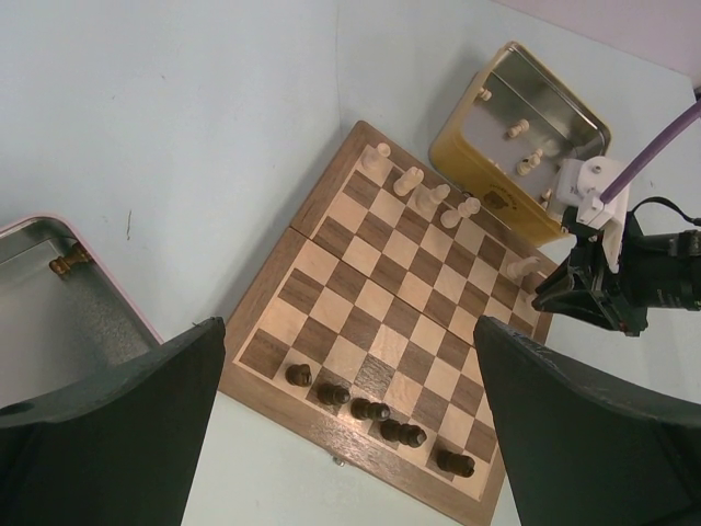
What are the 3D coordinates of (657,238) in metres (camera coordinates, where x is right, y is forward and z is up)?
(0.229, 0.319, 0.021)

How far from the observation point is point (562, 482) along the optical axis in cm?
8.7

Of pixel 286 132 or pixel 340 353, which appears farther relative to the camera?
pixel 286 132

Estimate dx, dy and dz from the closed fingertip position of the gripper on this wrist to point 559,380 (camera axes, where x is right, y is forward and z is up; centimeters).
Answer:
(4.4, -6.2, -0.6)

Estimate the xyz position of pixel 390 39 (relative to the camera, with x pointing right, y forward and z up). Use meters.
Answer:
(0.043, 0.500, 0.266)

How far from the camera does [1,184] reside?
316 millimetres

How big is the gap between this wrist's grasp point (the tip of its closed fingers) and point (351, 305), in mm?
225

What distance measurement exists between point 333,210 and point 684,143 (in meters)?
0.65

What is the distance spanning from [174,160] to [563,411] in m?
0.37

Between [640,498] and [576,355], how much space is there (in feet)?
1.58

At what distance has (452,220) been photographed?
0.43m

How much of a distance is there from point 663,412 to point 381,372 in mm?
313

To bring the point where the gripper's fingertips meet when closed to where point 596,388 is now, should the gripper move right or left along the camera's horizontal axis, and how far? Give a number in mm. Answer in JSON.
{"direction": "right", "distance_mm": 49}

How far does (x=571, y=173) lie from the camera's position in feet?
0.96

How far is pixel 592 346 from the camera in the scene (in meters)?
0.50

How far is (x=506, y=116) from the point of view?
53.9 cm

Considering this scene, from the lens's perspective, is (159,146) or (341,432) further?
(159,146)

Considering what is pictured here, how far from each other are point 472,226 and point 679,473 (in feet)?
1.33

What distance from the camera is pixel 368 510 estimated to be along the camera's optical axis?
14.20 inches

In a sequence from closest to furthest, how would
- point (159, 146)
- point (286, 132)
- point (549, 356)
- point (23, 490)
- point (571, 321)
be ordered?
point (23, 490) < point (549, 356) < point (159, 146) < point (286, 132) < point (571, 321)

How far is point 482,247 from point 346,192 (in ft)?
0.51

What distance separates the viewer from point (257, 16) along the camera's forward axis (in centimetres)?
43.7

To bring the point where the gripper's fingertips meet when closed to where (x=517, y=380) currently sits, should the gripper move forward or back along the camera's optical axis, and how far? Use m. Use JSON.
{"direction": "back", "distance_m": 0.040}

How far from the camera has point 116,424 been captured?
0.08 metres

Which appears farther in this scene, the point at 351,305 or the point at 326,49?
the point at 326,49

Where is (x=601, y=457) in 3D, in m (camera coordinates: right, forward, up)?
(0.042, 0.073, -0.033)

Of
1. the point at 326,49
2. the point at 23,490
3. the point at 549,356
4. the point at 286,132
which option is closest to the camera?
the point at 23,490
